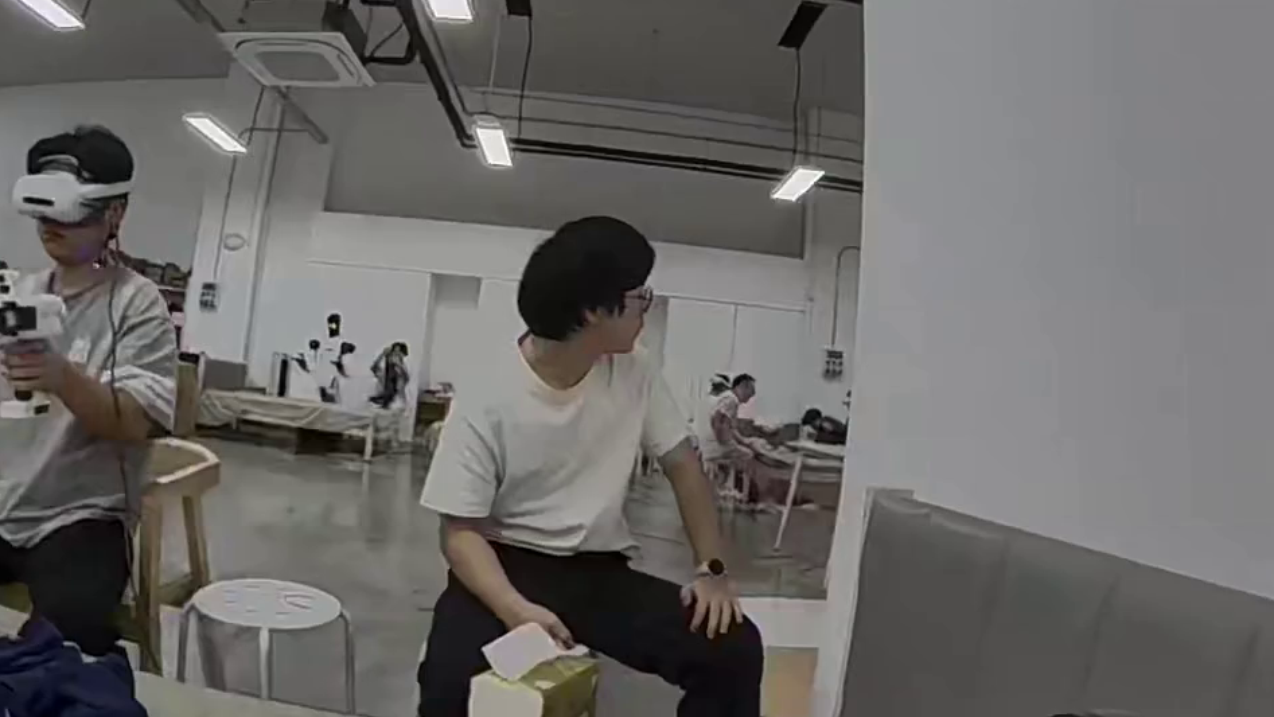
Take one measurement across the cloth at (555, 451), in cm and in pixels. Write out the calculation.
Actual size ≈ 38.1 cm
Endpoints: (512, 544), (597, 362)
Size in the image = sqrt((597 - 512)^2 + (544 - 362)^2) = 201 px
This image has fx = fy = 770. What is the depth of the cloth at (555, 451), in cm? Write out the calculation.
Depth = focal length * actual size / size in the image = 770 * 38.1 / 201 = 146.0 cm
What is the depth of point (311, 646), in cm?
136.3
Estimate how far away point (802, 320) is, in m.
9.736
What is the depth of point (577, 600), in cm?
140.9
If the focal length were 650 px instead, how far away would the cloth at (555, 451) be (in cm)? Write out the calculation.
Depth = focal length * actual size / size in the image = 650 * 38.1 / 201 = 123.2 cm
